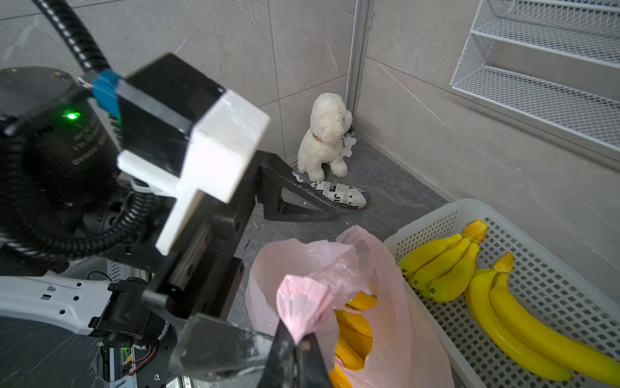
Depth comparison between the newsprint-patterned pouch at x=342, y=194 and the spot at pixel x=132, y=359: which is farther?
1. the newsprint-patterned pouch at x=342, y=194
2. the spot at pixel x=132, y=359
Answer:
1
